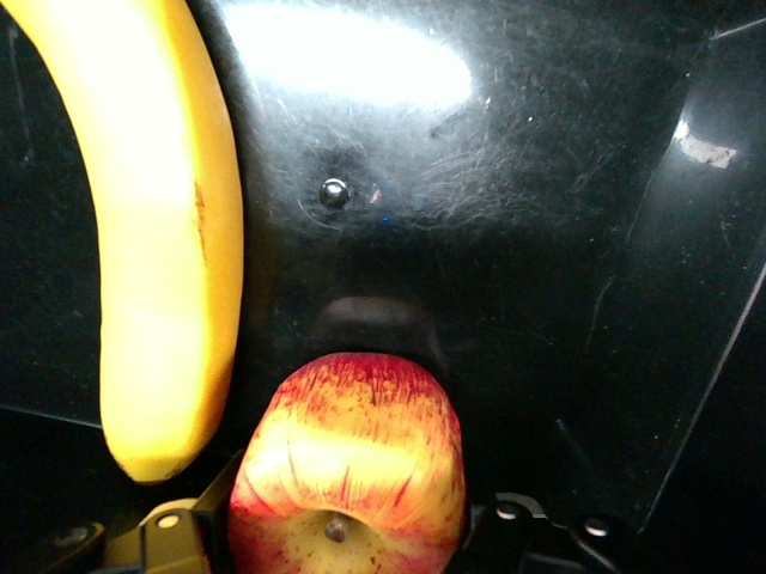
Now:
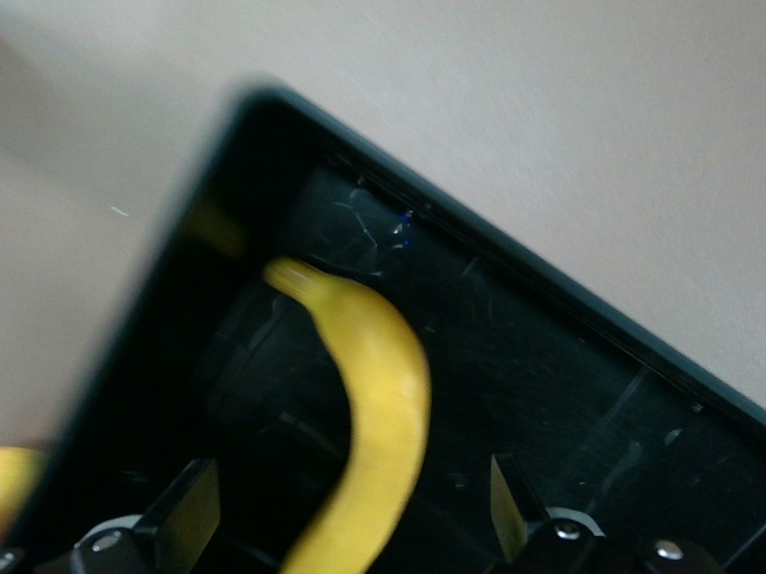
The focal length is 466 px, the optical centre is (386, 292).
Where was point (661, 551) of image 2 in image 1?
on the gripper
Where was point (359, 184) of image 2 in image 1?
out of view
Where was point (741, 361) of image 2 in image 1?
out of view
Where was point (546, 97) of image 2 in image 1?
out of view
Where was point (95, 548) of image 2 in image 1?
on the gripper
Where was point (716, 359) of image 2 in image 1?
out of view
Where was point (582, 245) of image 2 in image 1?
out of view
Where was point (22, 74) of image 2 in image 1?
out of view
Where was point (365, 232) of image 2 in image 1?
out of view
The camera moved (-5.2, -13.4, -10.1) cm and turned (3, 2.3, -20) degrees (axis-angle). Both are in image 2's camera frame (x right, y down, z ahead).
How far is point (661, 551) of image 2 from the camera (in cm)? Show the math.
In image 1: it moves with the camera, so can't triangulate
Depth ~ 9.4 cm
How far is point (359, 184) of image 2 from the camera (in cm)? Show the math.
In image 1: out of view, so can't triangulate
Depth ~ 22.8 cm
